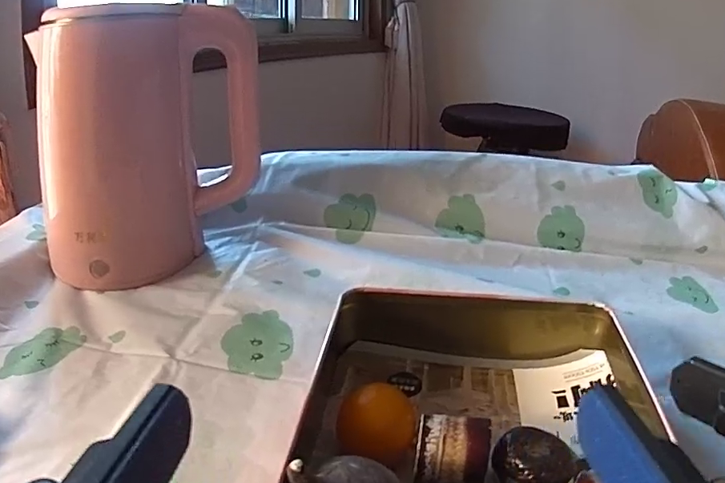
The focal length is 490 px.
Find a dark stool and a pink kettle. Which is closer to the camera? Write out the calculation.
Dark stool: at (505, 128), depth ≈ 198.6 cm
Pink kettle: at (126, 200), depth ≈ 32.5 cm
Depths: 32.5 < 198.6
Answer: pink kettle
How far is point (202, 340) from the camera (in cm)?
28.3
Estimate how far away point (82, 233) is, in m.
0.318
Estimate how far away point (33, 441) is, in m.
0.192
